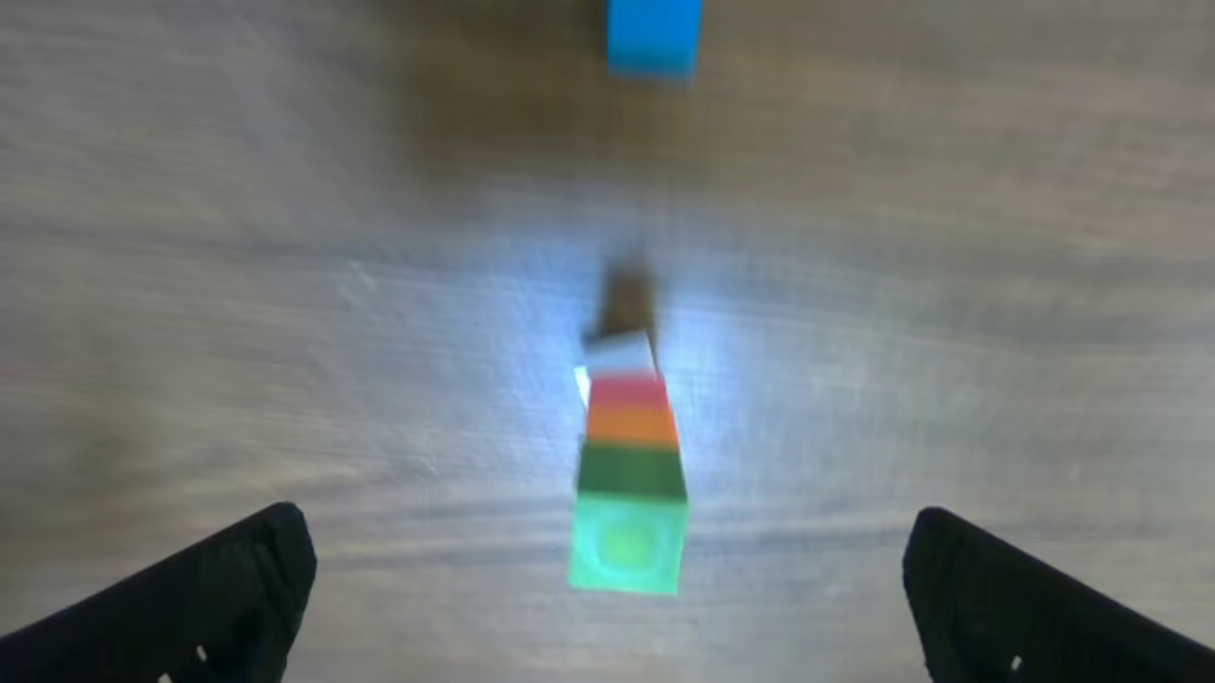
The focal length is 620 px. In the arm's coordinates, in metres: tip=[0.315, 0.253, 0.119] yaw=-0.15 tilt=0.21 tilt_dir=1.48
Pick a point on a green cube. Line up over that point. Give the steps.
Green cube: pixel (631, 541)
Going straight down, the gripper lands at: (615, 327)
Offset right in the picture ≈ 0.005 m
Offset up in the picture ≈ -0.026 m
Picture right, in the arm's axes = (cos(yaw), sin(yaw)) = (cos(-0.15), sin(-0.15)) = (0.989, -0.149)
Picture up, in the arm's axes = (-sin(yaw), cos(yaw)) = (0.149, 0.989)
Move = offset right · picture right + offset up · picture up = 0.005 · (0.989, -0.149) + (-0.026) · (0.149, 0.989) = (0.001, -0.026) m
Goal = tip + move = (0.315, 0.253) + (0.001, -0.026) = (0.316, 0.227) m
Distance to move = √(0.001² + (-0.026)²) = 0.026 m
Lined up before moving (within 0.02 m)? 0.026 ≥ 0.02, so no
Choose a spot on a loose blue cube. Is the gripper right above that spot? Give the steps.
Loose blue cube: pixel (654, 31)
Going straight down, the gripper lands at: (615, 327)
Offset right in the picture ≈ 0.008 m
Offset up in the picture ≈ 0.092 m
Picture right, in the arm's axes = (cos(yaw), sin(yaw)) = (cos(-0.15), sin(-0.15)) = (0.989, -0.149)
Picture up, in the arm's axes = (-sin(yaw), cos(yaw)) = (0.149, 0.989)
Move = offset right · picture right + offset up · picture up = 0.008 · (0.989, -0.149) + 0.092 · (0.149, 0.989) = (0.022, 0.090) m
Goal = tip + move = (0.315, 0.253) + (0.022, 0.090) = (0.337, 0.343) m
Distance to move = √(0.022² + 0.090²) = 0.093 m
Lined up (within 0.02 m)? 0.093 ≥ 0.02, so no
